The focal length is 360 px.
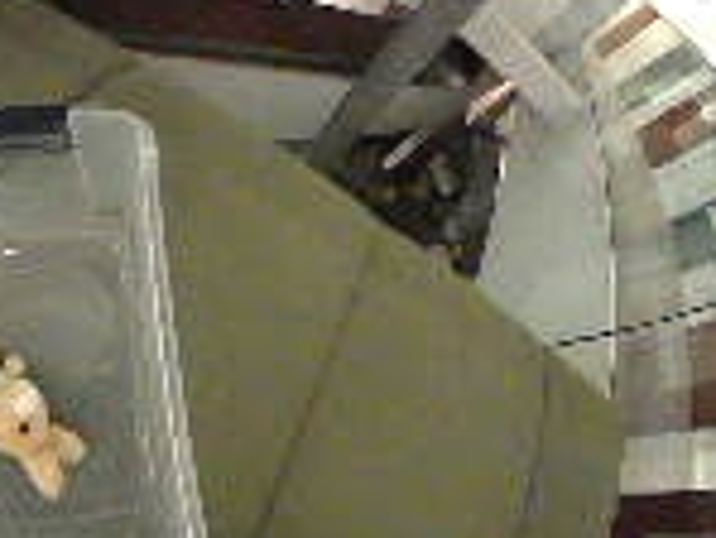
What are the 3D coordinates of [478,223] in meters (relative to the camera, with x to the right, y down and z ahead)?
(1.643, -0.622, 4.825)

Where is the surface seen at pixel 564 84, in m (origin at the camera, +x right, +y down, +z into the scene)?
(2.845, -2.489, 4.226)

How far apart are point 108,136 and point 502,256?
13.433ft

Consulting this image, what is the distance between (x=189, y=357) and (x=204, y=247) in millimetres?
158

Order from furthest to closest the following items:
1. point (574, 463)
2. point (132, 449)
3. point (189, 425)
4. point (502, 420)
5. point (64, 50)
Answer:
point (574, 463)
point (502, 420)
point (64, 50)
point (189, 425)
point (132, 449)

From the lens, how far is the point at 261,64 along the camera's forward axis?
3.60 m

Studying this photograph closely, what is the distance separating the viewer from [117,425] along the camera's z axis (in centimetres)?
34.8

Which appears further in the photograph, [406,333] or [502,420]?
[502,420]

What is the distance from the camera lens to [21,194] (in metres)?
0.31

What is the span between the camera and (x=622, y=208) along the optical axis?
112.23 inches

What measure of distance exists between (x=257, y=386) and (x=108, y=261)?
0.855ft

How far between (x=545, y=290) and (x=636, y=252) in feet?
2.89

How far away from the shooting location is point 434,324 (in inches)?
26.47

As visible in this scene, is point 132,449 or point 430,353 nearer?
point 132,449

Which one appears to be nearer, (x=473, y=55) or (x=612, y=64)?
(x=612, y=64)

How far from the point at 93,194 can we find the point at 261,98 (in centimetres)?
429.9

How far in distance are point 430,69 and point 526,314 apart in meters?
4.00

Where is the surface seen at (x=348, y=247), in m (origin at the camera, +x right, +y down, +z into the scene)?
(-0.016, -0.038, 0.622)

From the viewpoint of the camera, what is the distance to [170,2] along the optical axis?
10.378ft

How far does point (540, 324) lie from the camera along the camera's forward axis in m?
2.94

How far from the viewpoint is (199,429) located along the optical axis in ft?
1.33

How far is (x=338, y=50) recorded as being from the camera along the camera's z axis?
4.33 meters

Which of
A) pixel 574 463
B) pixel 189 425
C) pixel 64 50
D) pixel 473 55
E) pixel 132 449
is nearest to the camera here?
pixel 132 449
